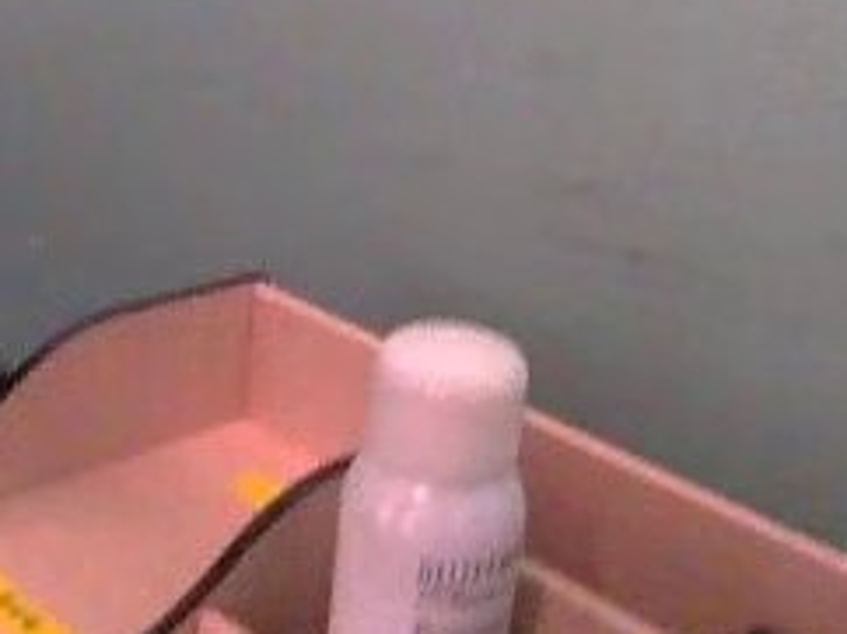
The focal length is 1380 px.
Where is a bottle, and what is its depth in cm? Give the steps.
Location: (428, 499)
Opposite edges: (342, 529), (519, 549)
Size in pixels = sqrt((519 - 342)^2 + (549 - 529)^2) = 178 px
Physical size: about 4.1 cm
Depth = focal length * physical size / size in pixels = 1380 * 4.1 / 178 = 31.8 cm
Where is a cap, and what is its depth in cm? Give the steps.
Location: (453, 376)
Opposite edges: (435, 476), (459, 324)
Size in pixels = sqrt((459 - 435)^2 + (476 - 324)^2) = 154 px
Physical size: about 3.5 cm
Depth = focal length * physical size / size in pixels = 1380 * 3.5 / 154 = 31.4 cm
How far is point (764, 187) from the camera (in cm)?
43.7
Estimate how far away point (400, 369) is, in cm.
30.9
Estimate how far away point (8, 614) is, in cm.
38.8
